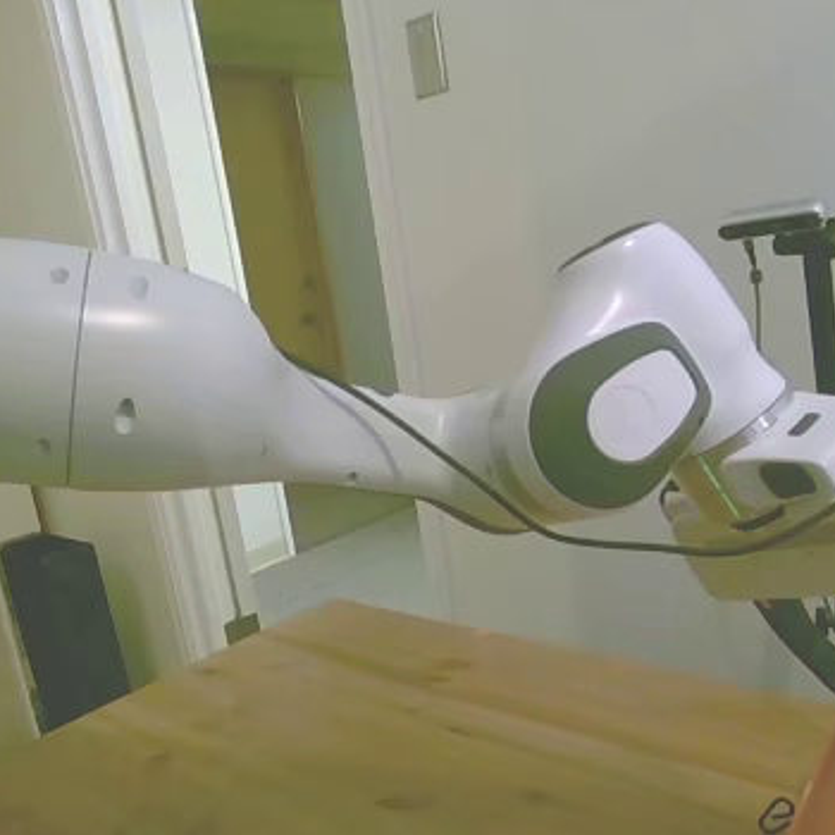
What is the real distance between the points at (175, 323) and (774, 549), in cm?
37.7
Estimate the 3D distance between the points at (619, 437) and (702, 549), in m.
0.193
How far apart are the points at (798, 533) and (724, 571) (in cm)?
8.5
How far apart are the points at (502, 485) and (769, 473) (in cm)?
14.7
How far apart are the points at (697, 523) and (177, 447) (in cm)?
35.3
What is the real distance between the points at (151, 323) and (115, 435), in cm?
4.9
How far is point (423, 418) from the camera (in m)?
0.573
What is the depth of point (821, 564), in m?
0.553
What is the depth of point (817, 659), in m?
0.629
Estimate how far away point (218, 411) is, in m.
0.409
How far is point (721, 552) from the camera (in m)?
0.621
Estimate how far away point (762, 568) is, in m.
0.599
